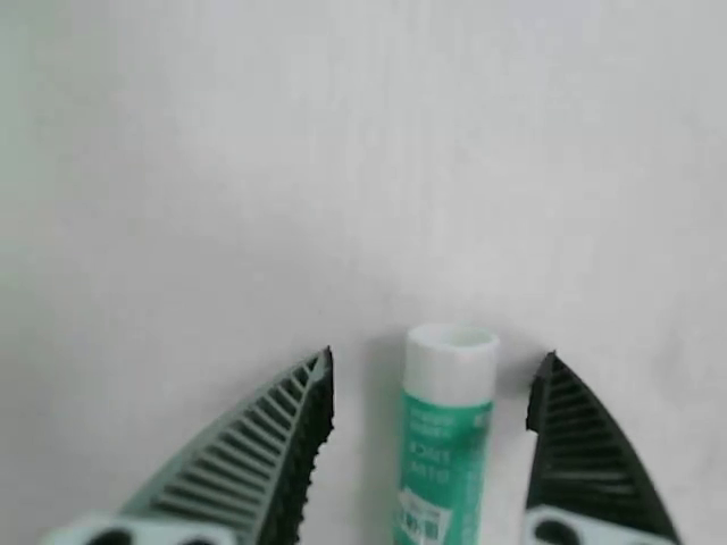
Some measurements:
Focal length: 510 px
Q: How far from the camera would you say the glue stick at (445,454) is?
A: Approximately 11.9cm.
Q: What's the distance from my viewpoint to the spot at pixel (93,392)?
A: Approximately 14.6cm.
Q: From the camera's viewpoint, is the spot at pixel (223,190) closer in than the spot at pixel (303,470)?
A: No.
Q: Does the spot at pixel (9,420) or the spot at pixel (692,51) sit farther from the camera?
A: The spot at pixel (9,420).
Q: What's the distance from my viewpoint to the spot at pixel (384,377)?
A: Approximately 13.8cm.
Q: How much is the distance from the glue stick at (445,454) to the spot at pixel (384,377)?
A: Approximately 2.7cm.
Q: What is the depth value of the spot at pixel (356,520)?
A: Approximately 14.7cm.
